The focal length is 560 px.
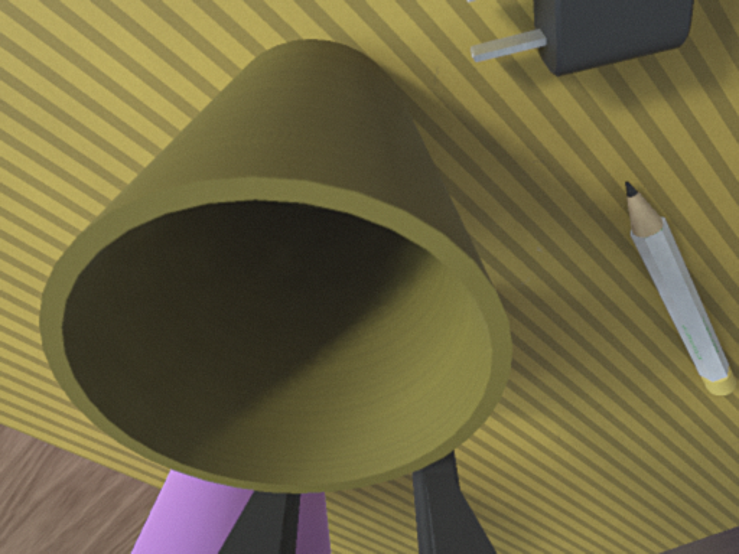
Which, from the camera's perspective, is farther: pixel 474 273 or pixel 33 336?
pixel 33 336

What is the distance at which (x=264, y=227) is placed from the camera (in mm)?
148

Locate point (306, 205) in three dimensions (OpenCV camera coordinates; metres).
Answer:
(-0.018, -0.020, 0.159)

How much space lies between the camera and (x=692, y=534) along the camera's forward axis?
30.1 centimetres

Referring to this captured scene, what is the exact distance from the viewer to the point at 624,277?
0.18m

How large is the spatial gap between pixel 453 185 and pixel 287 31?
61 mm

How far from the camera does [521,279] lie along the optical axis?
0.18 m

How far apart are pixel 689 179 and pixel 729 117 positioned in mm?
19

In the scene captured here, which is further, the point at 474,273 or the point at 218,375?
the point at 218,375

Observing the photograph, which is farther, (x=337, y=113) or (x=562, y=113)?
(x=562, y=113)

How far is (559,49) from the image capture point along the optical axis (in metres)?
0.12

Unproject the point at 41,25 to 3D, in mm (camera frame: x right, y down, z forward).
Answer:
(-77, -59, 131)

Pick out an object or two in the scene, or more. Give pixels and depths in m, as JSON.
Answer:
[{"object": "cup", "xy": [283, 290], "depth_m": 0.138}, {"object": "pencil", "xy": [679, 293], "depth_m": 0.175}]

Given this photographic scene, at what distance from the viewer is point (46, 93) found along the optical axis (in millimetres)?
142

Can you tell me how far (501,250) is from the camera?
175mm

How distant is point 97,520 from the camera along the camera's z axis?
0.29 metres

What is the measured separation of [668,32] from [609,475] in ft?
0.70
